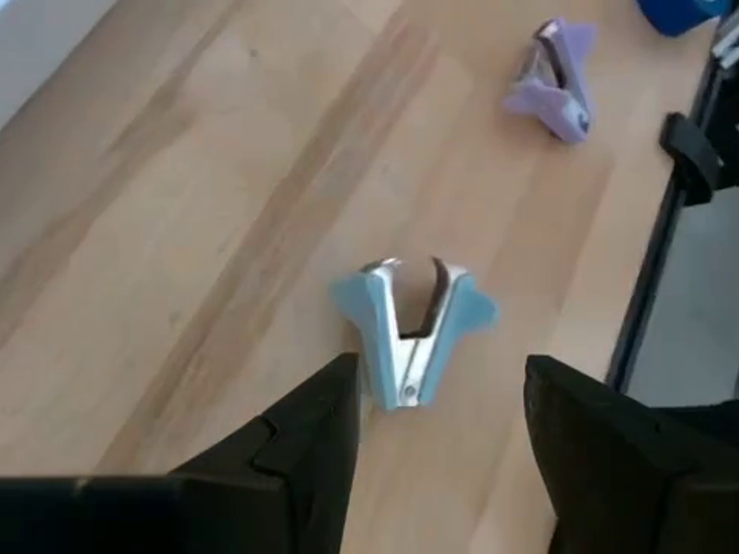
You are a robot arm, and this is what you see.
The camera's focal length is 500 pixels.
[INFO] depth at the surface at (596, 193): 10.1 inches.
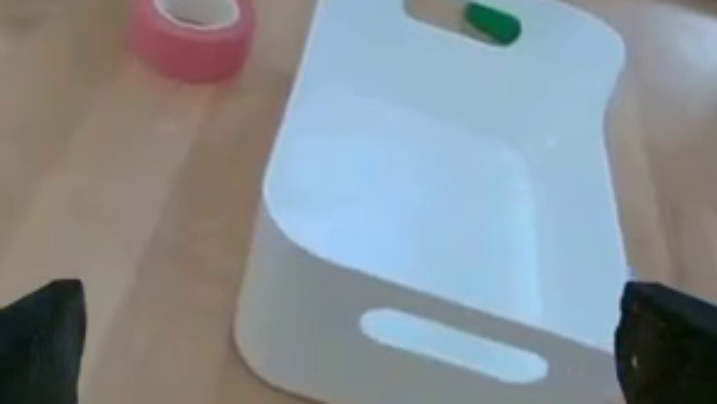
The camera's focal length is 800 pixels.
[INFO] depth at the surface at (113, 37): 15.0 inches.
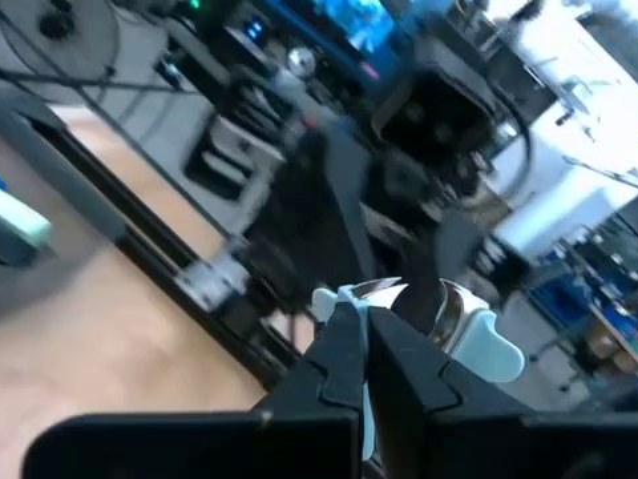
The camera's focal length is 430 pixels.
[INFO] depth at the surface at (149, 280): 19.2 inches.
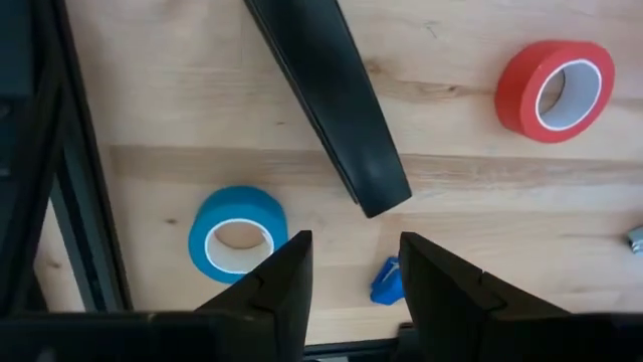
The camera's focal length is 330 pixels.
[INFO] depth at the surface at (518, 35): 7.8 inches.
